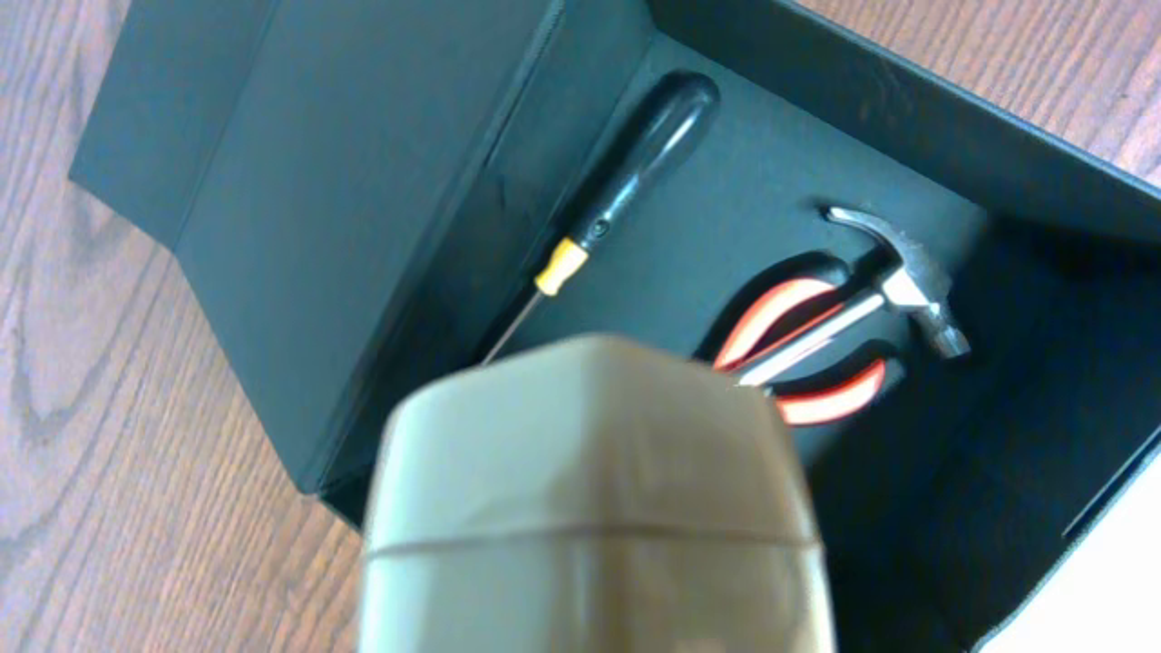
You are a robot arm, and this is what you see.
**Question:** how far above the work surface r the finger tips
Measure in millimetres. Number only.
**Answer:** 150

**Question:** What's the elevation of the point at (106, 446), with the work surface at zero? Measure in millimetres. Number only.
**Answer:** 0

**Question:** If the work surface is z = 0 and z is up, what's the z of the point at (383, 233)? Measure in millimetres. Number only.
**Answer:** 73

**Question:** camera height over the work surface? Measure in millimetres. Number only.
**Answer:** 239

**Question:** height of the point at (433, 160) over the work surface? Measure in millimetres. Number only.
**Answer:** 75

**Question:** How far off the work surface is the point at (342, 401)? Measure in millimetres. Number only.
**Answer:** 82

